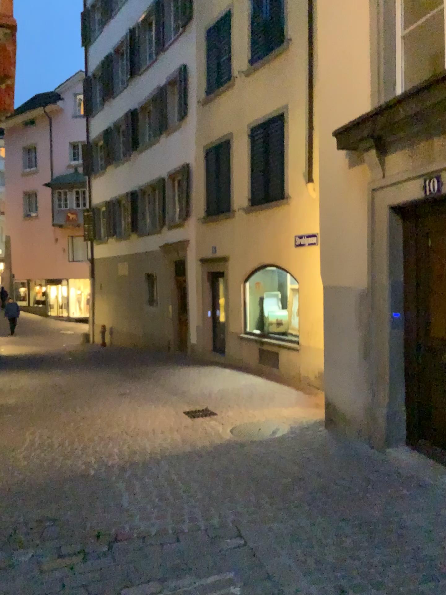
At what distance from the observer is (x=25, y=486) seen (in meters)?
4.09

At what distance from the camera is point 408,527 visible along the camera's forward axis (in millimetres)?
3135

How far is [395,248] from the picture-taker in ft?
15.3

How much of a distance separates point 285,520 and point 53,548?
1.49 metres

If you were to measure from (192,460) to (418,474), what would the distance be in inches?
77.1

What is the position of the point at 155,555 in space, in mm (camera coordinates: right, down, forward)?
(-391, 1555, 2912)

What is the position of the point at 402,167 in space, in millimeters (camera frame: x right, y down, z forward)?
(1600, -1099, 4406)

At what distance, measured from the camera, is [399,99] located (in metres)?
4.04

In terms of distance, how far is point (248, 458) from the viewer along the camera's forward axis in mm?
4621

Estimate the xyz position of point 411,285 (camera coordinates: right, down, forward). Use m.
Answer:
(1.78, -0.05, 4.65)

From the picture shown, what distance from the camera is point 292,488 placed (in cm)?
387

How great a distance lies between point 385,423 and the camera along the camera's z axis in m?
4.81

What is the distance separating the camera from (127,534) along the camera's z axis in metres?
3.19

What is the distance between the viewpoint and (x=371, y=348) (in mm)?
4898
